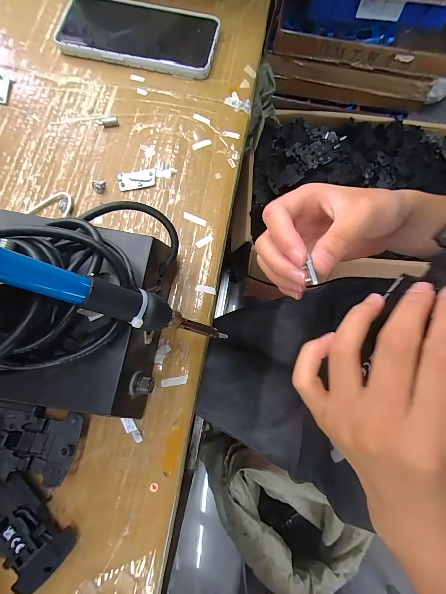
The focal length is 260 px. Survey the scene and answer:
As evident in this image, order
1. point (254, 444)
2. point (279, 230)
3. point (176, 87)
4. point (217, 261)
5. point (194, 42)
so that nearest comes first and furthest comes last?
point (279, 230) < point (217, 261) < point (176, 87) < point (194, 42) < point (254, 444)

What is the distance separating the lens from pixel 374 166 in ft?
2.157

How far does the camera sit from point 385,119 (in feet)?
2.490

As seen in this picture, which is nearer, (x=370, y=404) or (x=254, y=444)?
(x=370, y=404)

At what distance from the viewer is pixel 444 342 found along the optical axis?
11.2 centimetres

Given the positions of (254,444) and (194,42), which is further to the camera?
(254,444)

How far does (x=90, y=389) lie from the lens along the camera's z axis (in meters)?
0.160

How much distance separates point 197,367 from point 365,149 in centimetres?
79.3

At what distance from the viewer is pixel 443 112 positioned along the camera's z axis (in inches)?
50.33

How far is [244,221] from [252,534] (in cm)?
74.0

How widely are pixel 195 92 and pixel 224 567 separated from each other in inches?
49.76

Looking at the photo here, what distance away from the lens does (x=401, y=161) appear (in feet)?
2.209

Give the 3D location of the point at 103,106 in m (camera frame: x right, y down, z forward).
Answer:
(-0.123, -0.196, 0.266)

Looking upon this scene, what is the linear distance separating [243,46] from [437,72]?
2.330 ft

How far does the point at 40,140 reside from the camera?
25.8 cm

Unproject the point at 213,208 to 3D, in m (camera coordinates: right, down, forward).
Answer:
(-0.010, -0.084, 0.247)

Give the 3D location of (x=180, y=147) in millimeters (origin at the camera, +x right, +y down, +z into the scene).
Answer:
(-42, -149, 258)

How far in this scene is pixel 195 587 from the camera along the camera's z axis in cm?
82.6

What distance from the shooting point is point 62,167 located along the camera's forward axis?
9.87 inches

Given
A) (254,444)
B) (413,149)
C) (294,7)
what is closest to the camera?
(254,444)

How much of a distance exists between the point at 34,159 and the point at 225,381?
1.160 feet

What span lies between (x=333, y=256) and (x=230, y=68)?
266 millimetres

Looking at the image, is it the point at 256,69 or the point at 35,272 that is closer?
the point at 35,272
